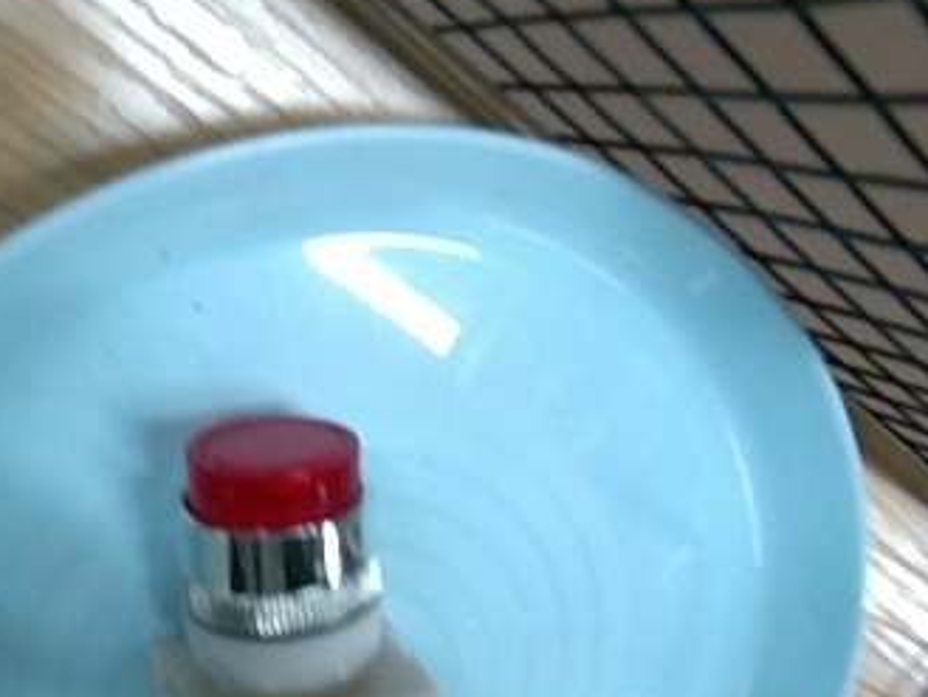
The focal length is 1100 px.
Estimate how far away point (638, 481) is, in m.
0.18
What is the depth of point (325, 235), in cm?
15.0
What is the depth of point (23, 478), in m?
0.15
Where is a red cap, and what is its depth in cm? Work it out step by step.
Pixel: (266, 472)
Endpoints: (190, 472), (359, 472)
Span in pixels = 359 - 190 = 169 px
Actual span: about 2.2 cm
Distance = focal length * actual span / span in pixels = 1100 * 2.2 / 169 = 14.3 cm
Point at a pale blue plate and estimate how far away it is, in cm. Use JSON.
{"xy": [613, 469], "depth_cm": 18.2}
